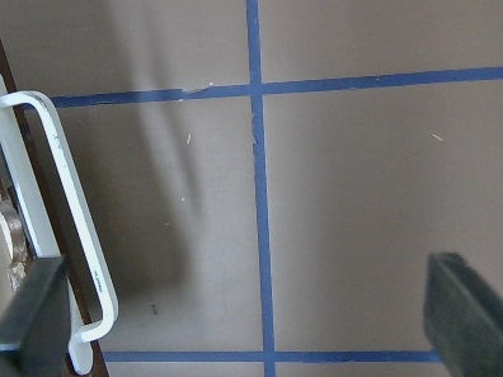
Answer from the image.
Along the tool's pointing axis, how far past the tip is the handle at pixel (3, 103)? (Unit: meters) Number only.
0.212

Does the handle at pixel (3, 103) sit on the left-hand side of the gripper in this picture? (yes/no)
Yes.

